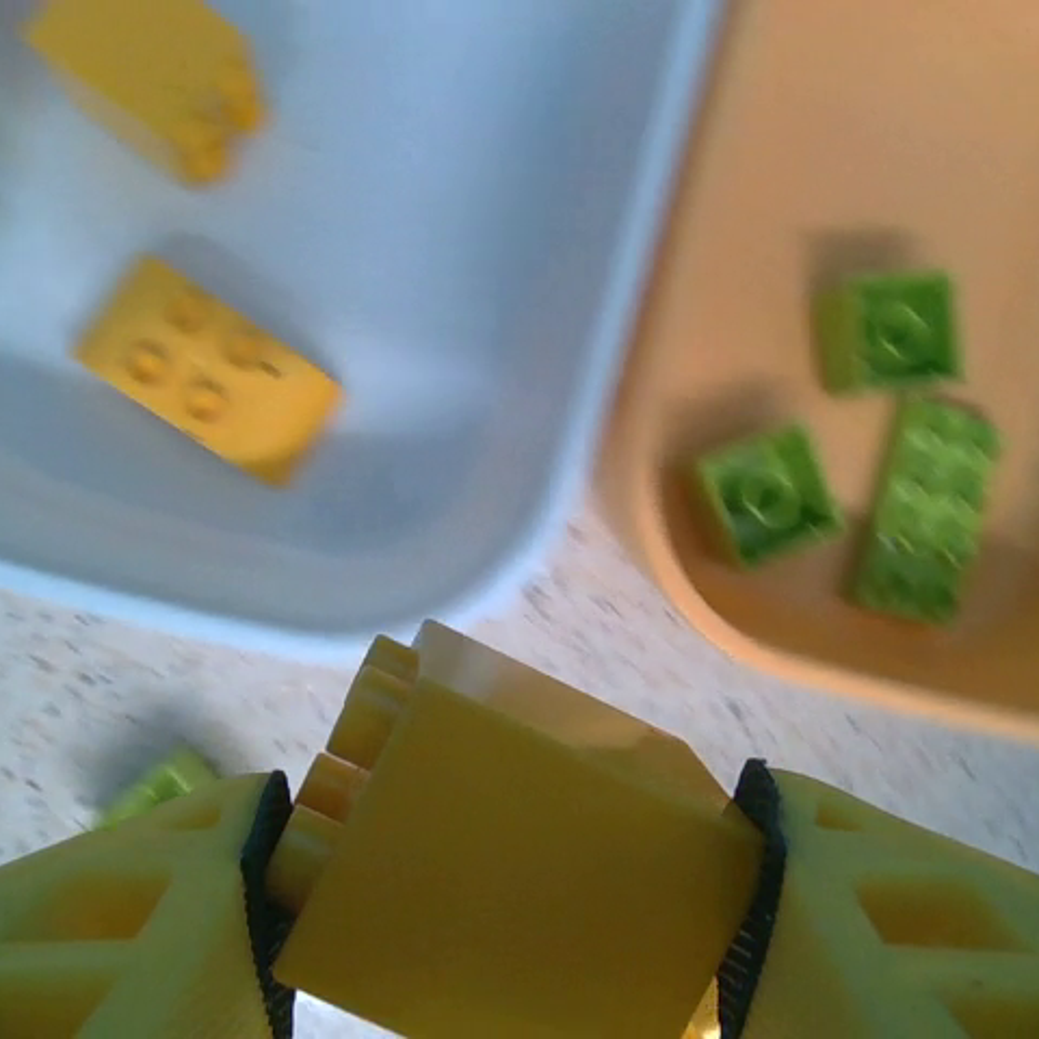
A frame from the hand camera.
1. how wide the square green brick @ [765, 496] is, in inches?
approx. 1.3 in
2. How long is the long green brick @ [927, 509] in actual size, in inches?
approx. 2.6 in
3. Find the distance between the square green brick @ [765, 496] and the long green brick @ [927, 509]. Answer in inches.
approx. 2.2 in
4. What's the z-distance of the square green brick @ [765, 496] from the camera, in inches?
approx. 9.0 in
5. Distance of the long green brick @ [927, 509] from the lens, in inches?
approx. 9.7 in
